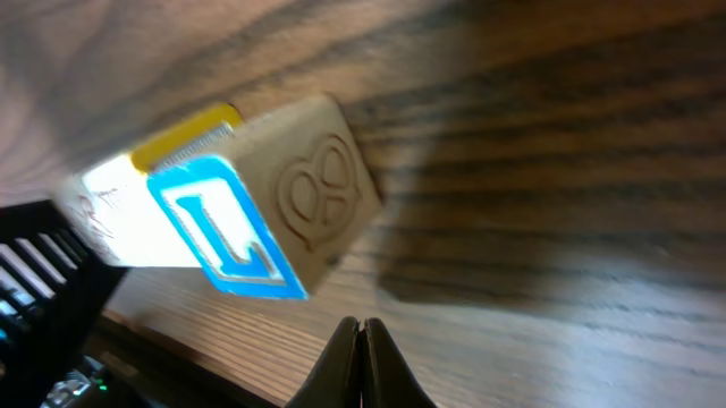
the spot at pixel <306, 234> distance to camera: 6.7 cm
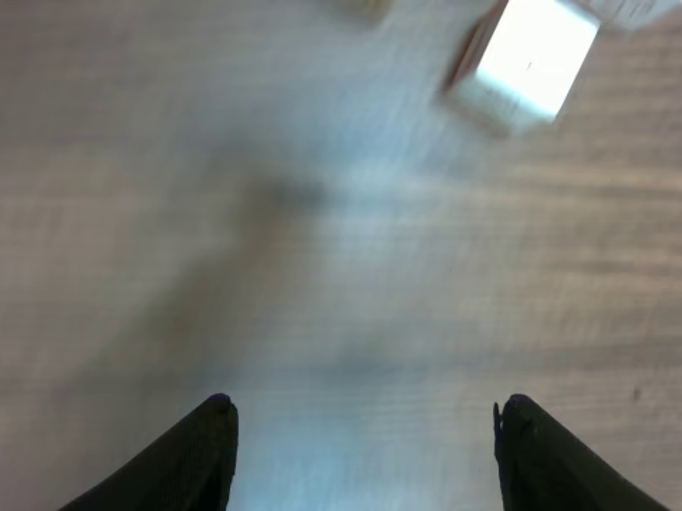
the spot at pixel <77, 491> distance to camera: 16.8 cm
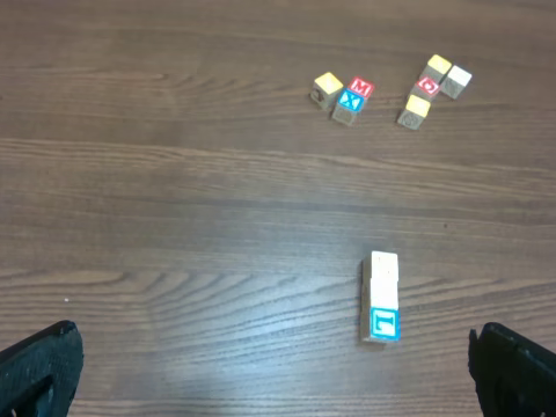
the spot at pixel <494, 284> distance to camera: 44.7 cm
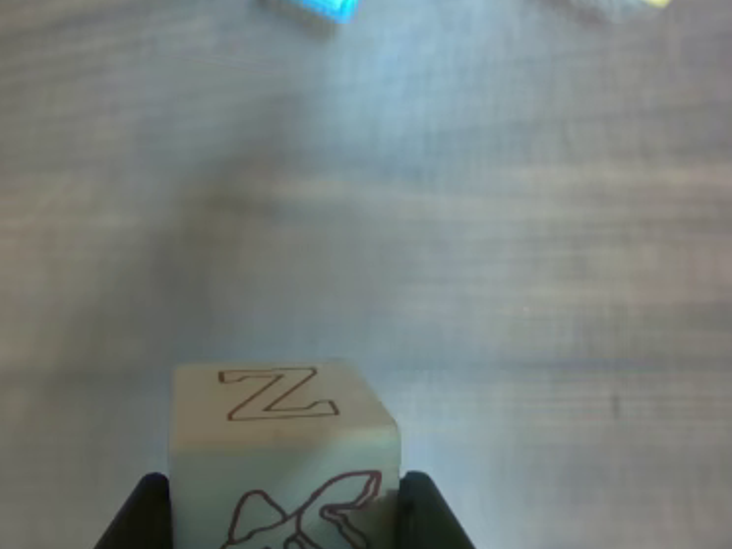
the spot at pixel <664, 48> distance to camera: 24.5 cm
